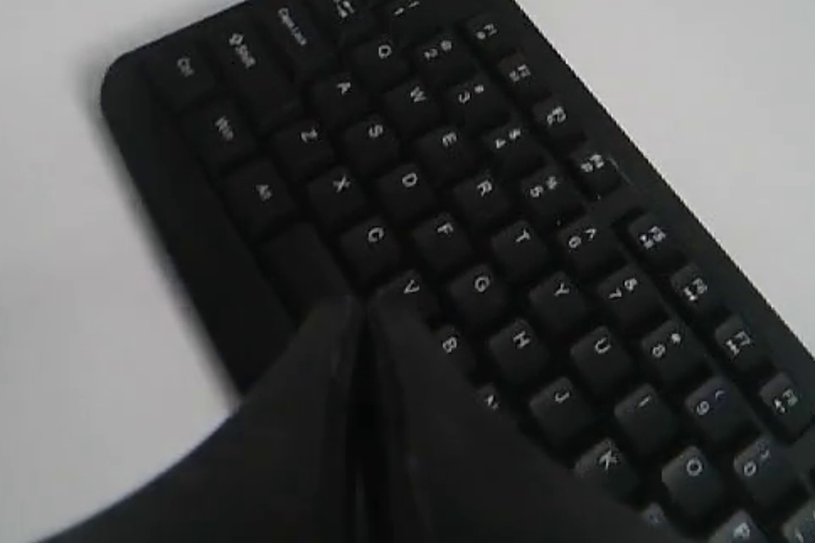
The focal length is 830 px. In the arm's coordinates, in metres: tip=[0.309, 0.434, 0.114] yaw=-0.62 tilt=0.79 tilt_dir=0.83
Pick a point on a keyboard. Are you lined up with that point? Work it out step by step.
Keyboard: pixel (369, 132)
Going straight down, the gripper lands at: (291, 468)
Error right in the picture ~ 0.019 m
Error up in the picture ~ 0.097 m
Picture right, in the arm's axes = (cos(yaw), sin(yaw)) = (cos(-0.62), sin(-0.62)) = (0.814, -0.581)
Picture up, in the arm's axes = (-sin(yaw), cos(yaw)) = (0.581, 0.814)
Move = error right * picture right + error up * picture up = 0.019 * (0.814, -0.581) + 0.097 * (0.581, 0.814) = (0.072, 0.068) m
Goal = tip + move = (0.309, 0.434) + (0.072, 0.068) = (0.381, 0.502) m
Length of the move = sqrt(0.072**2 + 0.068**2) = 0.099 m
Lined up (within 0.02 m)? 0.099 >= 0.02, so no
